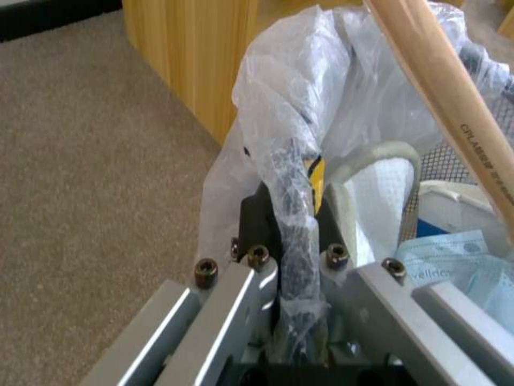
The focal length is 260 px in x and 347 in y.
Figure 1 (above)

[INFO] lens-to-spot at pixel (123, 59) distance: 62.2 centimeters
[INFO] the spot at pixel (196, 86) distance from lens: 51.3 centimeters
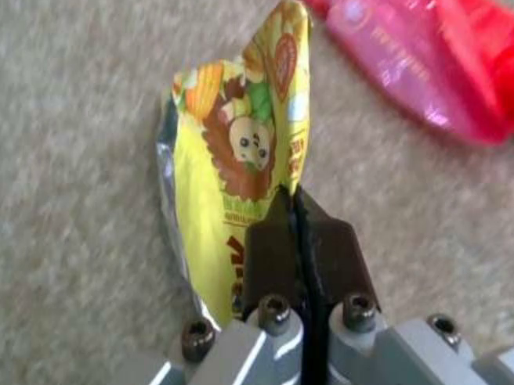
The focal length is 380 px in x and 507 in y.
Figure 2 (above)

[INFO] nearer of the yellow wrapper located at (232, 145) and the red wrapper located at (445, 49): the yellow wrapper
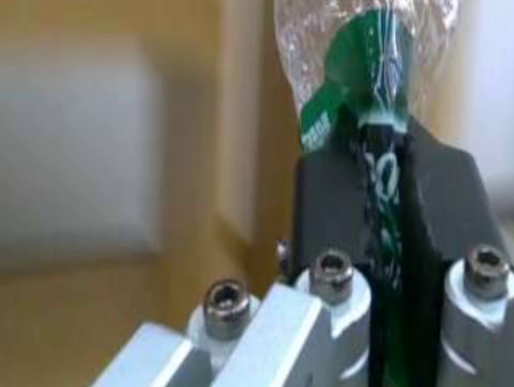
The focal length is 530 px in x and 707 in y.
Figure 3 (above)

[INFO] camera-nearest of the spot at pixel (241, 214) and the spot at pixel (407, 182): the spot at pixel (407, 182)
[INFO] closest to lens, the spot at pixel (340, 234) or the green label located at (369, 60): the spot at pixel (340, 234)
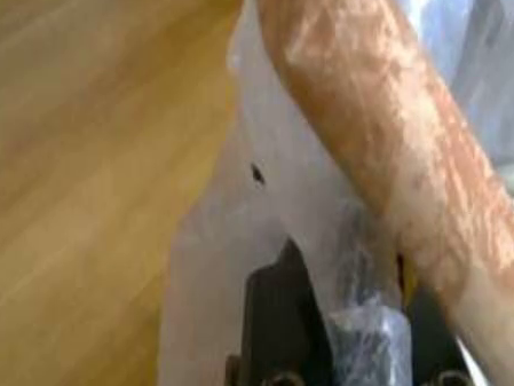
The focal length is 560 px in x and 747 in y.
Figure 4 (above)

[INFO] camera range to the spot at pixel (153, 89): 47.2 centimeters
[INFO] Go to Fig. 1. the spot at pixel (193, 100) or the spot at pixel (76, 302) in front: the spot at pixel (76, 302)
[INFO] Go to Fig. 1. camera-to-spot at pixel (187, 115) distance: 56.1 centimeters
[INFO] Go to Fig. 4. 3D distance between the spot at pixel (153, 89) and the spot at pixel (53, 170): 10.3 centimeters
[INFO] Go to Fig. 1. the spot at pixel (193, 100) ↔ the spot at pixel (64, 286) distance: 33.0 centimeters
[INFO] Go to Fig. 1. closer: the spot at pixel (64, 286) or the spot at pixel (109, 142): the spot at pixel (64, 286)
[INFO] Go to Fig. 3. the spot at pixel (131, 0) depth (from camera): 41.9 centimeters
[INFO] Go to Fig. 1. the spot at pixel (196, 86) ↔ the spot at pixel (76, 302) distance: 33.7 centimeters
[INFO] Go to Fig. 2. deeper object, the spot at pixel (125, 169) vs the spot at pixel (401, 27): the spot at pixel (401, 27)
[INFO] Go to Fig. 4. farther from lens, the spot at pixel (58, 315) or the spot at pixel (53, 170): the spot at pixel (53, 170)
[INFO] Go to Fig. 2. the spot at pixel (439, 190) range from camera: 17.5 centimeters
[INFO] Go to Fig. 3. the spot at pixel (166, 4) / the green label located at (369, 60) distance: 33.0 centimeters
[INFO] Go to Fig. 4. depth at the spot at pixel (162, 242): 39.1 centimeters
